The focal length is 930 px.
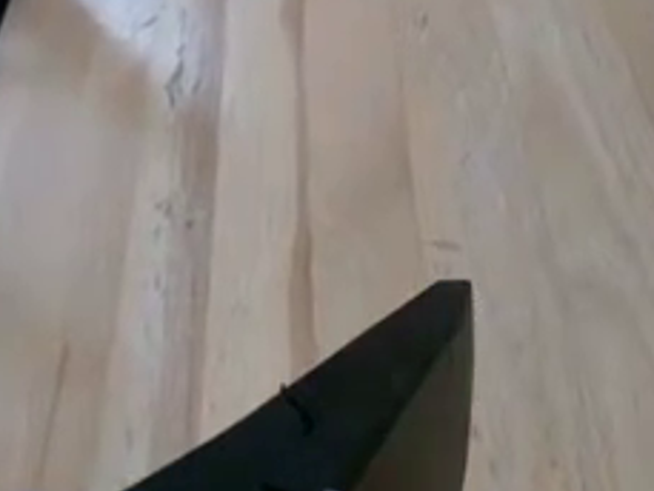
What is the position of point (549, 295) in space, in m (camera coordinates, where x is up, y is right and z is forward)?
(-0.017, 0.072, 0.295)

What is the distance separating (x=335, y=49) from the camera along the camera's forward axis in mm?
438

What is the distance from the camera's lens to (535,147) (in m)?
0.333

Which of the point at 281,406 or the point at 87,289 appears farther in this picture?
the point at 87,289

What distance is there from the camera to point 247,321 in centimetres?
36.8

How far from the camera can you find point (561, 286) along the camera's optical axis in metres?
0.293

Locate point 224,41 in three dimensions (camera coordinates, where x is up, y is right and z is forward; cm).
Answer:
(10.7, -5.2, 49.7)

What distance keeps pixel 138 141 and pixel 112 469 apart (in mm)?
181

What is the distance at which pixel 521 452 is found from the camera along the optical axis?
271 mm

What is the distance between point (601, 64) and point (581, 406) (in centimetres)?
14.0

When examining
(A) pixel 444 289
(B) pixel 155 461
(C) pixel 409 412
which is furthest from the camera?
(B) pixel 155 461

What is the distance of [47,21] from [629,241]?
0.458m

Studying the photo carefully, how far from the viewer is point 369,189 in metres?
0.371

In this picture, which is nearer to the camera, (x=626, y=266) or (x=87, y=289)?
(x=626, y=266)

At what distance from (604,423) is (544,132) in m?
0.120

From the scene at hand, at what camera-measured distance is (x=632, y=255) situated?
11.19 inches

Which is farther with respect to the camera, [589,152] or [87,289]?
[87,289]

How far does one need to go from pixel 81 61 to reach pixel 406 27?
23.3cm

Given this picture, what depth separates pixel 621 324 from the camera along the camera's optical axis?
0.896 ft

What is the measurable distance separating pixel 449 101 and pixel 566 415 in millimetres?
153

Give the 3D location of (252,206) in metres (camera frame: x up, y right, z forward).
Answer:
(0.017, -0.029, 0.406)

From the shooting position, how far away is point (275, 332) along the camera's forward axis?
356 millimetres

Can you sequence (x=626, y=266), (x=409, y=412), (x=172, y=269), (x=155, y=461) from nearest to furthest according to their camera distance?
(x=409, y=412) < (x=626, y=266) < (x=155, y=461) < (x=172, y=269)
